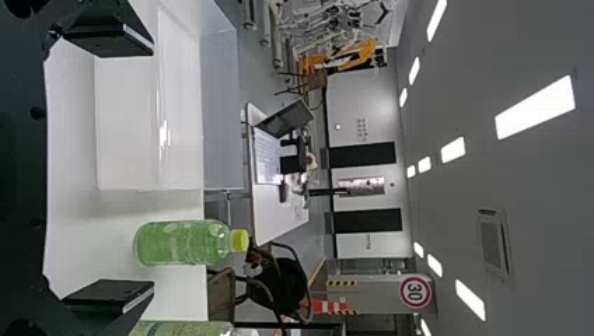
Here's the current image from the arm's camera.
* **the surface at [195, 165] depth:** 0.57 m
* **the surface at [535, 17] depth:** 2.65 m
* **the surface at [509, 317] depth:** 3.38 m
